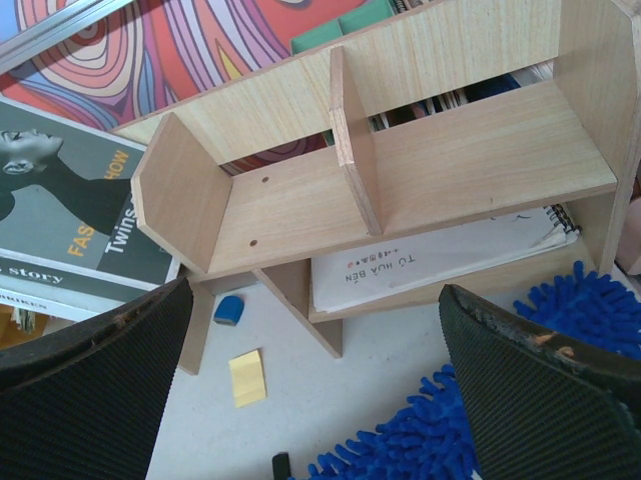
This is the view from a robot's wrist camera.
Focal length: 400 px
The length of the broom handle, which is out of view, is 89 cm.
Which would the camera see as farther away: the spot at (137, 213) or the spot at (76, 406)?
spot at (137, 213)
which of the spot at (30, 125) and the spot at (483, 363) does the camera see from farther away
spot at (30, 125)
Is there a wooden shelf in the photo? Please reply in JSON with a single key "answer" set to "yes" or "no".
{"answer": "yes"}
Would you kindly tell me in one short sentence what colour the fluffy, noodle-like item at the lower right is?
The fluffy item is blue.
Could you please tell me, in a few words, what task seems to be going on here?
Possibly tidying a desk
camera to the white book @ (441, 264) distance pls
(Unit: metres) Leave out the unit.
0.437
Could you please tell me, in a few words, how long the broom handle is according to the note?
89 cm
